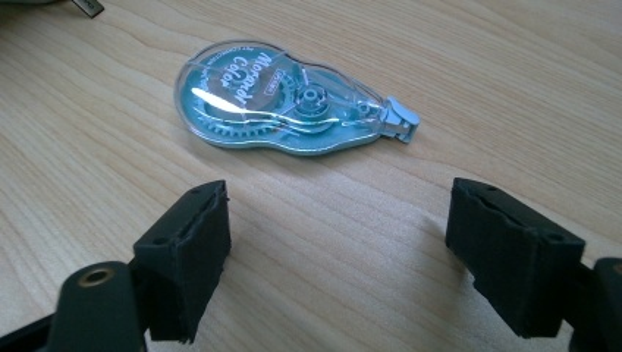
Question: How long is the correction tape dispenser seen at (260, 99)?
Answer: 9 cm

